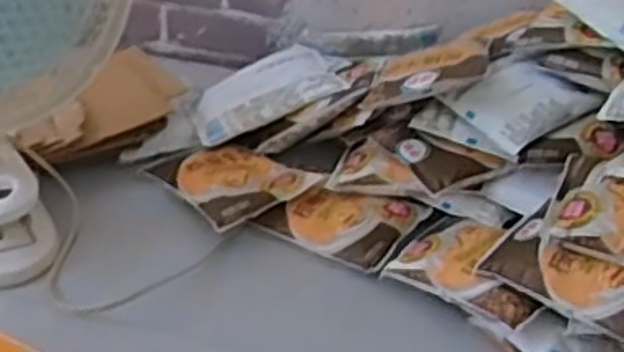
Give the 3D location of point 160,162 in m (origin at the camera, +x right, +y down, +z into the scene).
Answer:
(-0.128, -0.011, 0.788)

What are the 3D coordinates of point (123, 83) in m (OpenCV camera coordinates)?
(-0.161, -0.078, 0.797)

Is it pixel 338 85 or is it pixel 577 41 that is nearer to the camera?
pixel 577 41

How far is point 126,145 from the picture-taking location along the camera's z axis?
2.526 feet

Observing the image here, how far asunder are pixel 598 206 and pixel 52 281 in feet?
1.240

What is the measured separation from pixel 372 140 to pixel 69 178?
0.250 m

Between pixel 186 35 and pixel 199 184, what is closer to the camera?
pixel 199 184

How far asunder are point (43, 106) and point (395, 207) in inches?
10.82

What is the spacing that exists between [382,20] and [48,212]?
389 mm

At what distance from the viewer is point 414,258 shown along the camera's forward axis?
0.658m

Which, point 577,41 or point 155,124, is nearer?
point 577,41

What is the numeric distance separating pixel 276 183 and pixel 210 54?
290 mm

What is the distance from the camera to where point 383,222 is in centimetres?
70.7

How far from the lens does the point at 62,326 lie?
606mm

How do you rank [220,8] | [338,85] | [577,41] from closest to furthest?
[577,41] < [338,85] < [220,8]

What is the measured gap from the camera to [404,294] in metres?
0.660

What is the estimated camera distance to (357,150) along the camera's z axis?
761mm

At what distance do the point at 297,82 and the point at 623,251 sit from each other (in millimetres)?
328

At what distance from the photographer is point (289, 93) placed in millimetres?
774

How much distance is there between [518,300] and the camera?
59.7 cm

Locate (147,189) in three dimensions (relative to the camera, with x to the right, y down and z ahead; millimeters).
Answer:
(-136, 12, 768)

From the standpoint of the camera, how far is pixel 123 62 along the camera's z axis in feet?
2.687

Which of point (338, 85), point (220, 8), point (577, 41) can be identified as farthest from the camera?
point (220, 8)
